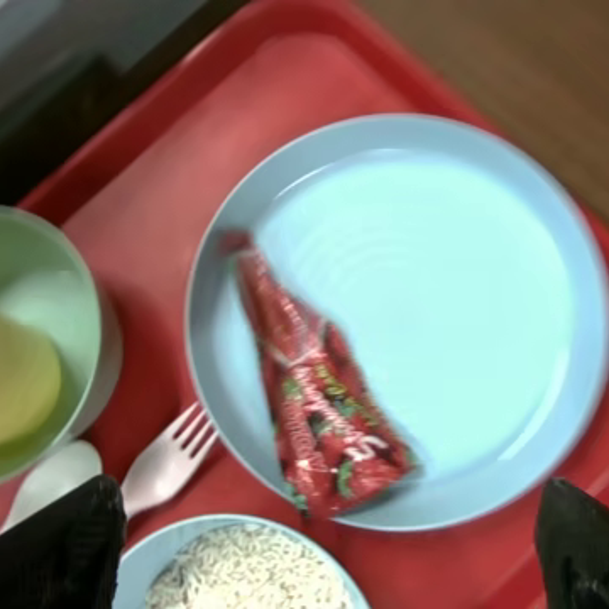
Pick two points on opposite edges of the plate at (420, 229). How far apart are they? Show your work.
True size: about 18.5 cm
Edges: (399, 115), (399, 530)
Apparent size = 530 - 115 = 415 px
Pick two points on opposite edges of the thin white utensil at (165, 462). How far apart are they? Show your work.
True size: about 2.4 cm
Edges: (149, 446), (185, 482)
Apparent size = sqrt((185 - 149)^2 + (482 - 446)^2) = 51 px
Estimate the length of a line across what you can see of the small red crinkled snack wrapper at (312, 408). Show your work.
True size: about 11.7 cm
Edges: (235, 277), (366, 500)
Apparent size = sqrt((366 - 235)^2 + (500 - 277)^2) = 259 px
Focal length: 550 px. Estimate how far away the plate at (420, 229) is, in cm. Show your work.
Distance from the camera = focal length * true size / apparent size = 550 * 18.5 / 415 = 24.5 cm
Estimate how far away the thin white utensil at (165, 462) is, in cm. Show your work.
Distance from the camera = focal length * true size / apparent size = 550 * 2.4 / 51 = 25.9 cm
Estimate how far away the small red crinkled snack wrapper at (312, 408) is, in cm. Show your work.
Distance from the camera = focal length * true size / apparent size = 550 * 11.7 / 259 = 24.8 cm
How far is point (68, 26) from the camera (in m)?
0.257
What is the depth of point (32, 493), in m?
0.253
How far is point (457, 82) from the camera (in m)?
0.281
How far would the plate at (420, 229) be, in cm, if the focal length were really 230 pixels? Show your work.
Distance from the camera = focal length * true size / apparent size = 230 * 18.5 / 415 = 10.3 cm
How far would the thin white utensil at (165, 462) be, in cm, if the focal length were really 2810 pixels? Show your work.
Distance from the camera = focal length * true size / apparent size = 2810 * 2.4 / 51 = 132.2 cm
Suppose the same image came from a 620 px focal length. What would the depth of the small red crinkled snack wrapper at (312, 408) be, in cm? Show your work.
Distance from the camera = focal length * true size / apparent size = 620 * 11.7 / 259 = 28.0 cm
